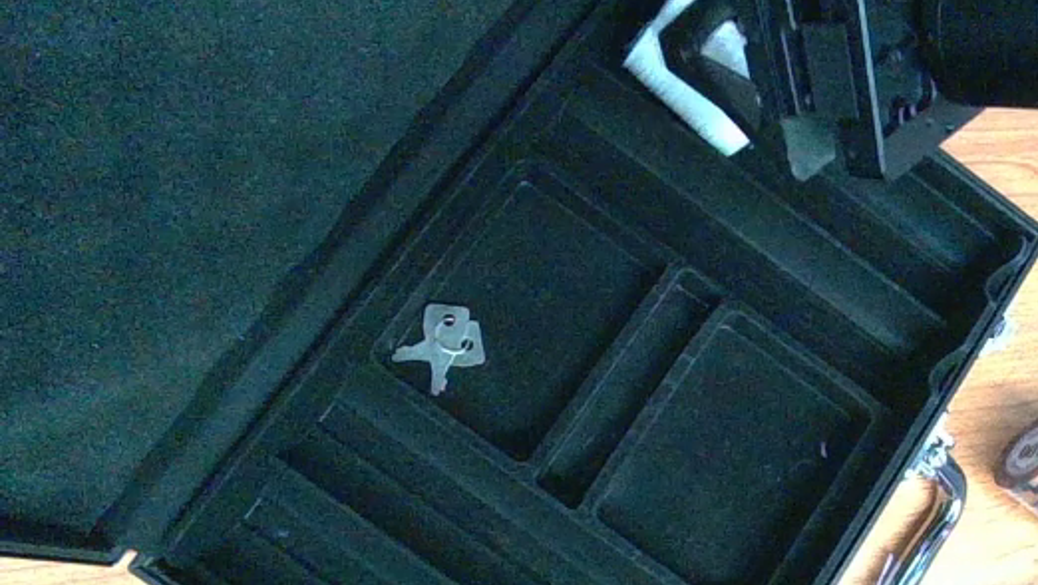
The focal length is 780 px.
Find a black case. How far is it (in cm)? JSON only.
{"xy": [545, 576], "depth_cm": 28.1}
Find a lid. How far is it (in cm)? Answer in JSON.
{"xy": [219, 68], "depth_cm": 20.4}
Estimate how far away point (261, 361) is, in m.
0.255
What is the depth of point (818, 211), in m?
0.313
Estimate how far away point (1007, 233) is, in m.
0.308
